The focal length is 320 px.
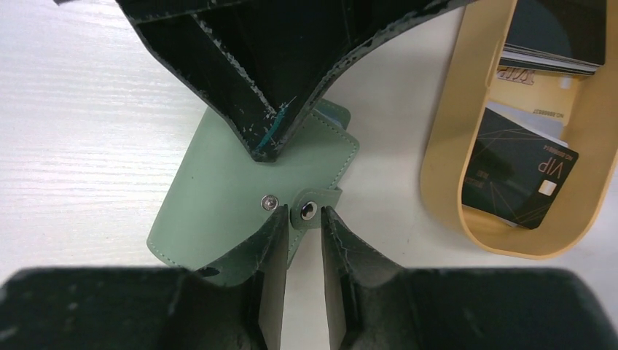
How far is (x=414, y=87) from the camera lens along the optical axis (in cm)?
19.1

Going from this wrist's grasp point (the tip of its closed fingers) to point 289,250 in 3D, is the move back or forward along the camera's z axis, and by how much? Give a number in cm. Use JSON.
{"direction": "forward", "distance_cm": 2.5}

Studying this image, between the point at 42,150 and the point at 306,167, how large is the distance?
0.425ft

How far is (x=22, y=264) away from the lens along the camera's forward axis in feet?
0.524

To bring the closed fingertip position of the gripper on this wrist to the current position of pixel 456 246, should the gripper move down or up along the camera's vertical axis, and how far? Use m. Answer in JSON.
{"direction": "down", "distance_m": 0.033}

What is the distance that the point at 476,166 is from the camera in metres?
0.183

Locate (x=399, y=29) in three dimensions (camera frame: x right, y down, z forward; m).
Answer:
(0.021, -0.034, 0.072)

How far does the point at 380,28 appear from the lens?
2.85 inches

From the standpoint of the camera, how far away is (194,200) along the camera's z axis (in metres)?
0.154

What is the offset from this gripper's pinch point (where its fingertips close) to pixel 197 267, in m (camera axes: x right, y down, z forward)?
(-0.052, 0.028, 0.004)

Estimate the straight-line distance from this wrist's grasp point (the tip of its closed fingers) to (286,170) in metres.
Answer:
0.023

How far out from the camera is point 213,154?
0.501ft

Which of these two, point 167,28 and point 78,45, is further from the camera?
point 78,45

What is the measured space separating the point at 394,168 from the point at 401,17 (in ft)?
0.447

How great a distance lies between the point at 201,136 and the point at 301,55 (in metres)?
0.079

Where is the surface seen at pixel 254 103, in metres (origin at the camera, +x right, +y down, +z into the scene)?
(-0.020, -0.027, 0.118)

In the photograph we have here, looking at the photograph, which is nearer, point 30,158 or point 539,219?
point 30,158

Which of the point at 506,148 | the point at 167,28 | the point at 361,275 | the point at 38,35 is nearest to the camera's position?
the point at 361,275

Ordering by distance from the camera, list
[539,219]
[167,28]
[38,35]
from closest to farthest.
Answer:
1. [167,28]
2. [38,35]
3. [539,219]

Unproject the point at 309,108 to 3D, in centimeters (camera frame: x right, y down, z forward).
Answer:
(0.1, -2.4, 11.0)

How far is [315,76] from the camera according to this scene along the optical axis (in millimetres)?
99

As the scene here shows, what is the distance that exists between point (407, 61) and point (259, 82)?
0.380ft

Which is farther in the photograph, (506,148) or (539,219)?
(539,219)

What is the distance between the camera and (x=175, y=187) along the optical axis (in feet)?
0.516

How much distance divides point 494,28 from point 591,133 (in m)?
0.103

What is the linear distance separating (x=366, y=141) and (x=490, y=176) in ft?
0.252

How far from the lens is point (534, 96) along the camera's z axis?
199 mm
